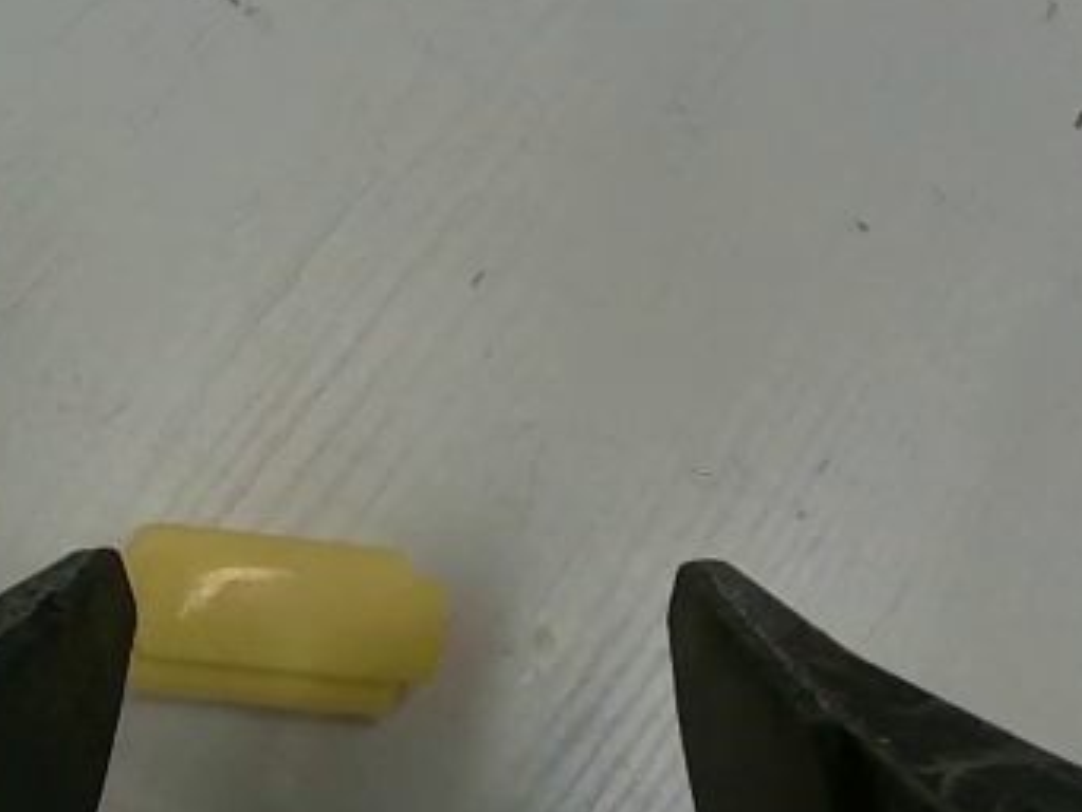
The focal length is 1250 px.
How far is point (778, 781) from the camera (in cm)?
10.4
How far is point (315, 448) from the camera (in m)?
0.19
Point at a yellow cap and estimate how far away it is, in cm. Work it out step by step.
Position in the image: (277, 623)
Edges: (270, 705), (290, 538)
Span in the image = √((290 − 270)² + (705 − 538)²) = 168 px
Real span ≈ 2.3 cm
Depth = focal length × real span / span in the image = 1250 × 2.3 / 168 = 17.1 cm
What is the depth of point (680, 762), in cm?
19.1
